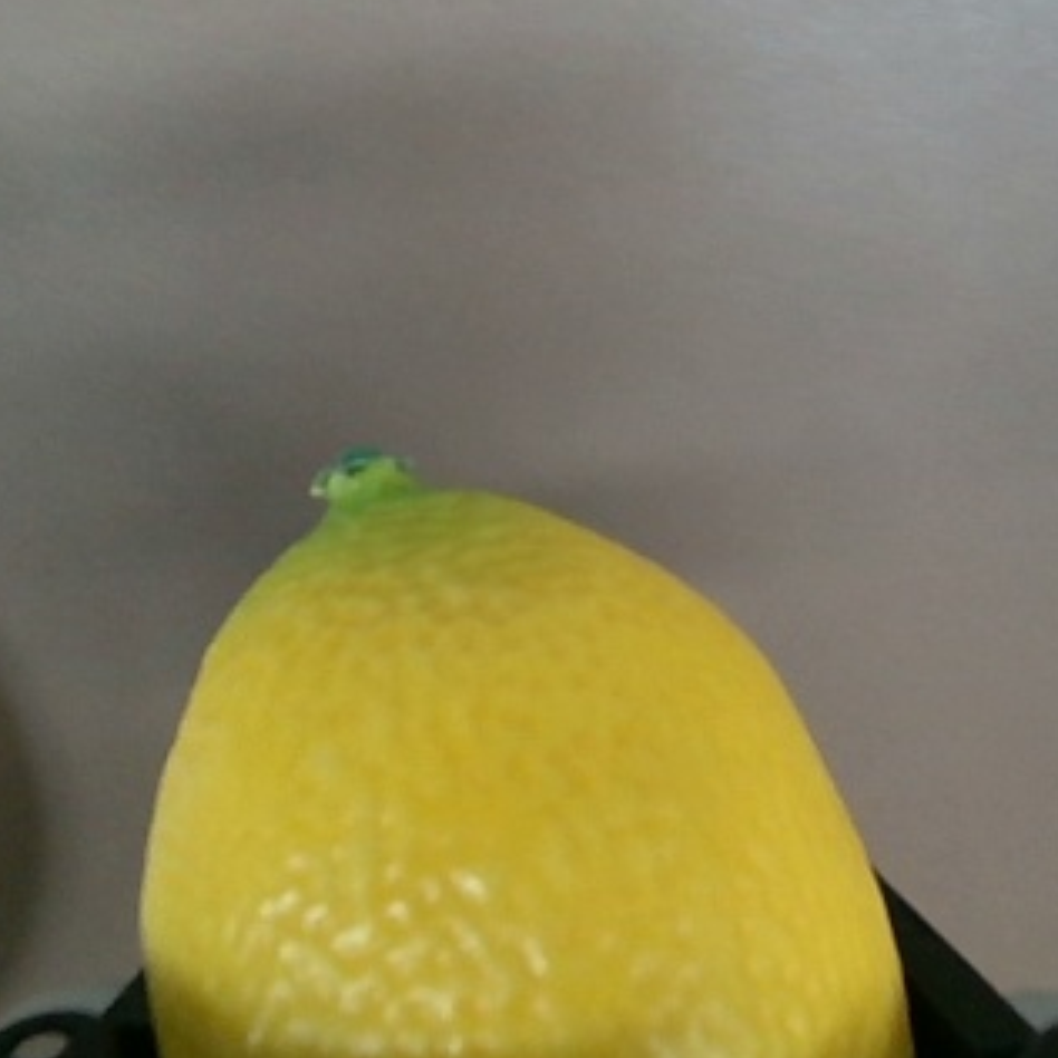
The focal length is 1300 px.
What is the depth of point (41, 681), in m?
0.332
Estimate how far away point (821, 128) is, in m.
0.300
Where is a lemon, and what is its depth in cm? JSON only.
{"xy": [520, 922], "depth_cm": 9.4}
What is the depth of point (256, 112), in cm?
29.9
